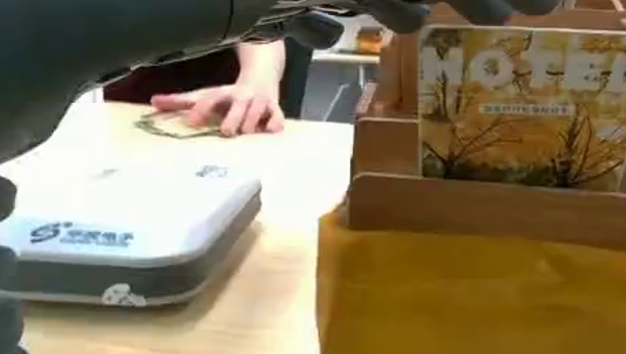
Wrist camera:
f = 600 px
What's the z-distance of the surface at x=615, y=339 from the camera? Roughly is fine.
142 millimeters or so.
For this image, determine the depth of the surface at x=429, y=287. Roughly is fine.
The camera is 151 millimeters from the surface at x=429, y=287.
How long would a straight line from the surface at x=429, y=287 to the surface at x=389, y=276 be? Roughly is fine.
Close to 11 millimeters.
Between the surface at x=472, y=66 and the surface at x=368, y=306, which is further from where the shot was taken?
I'd go with the surface at x=368, y=306.
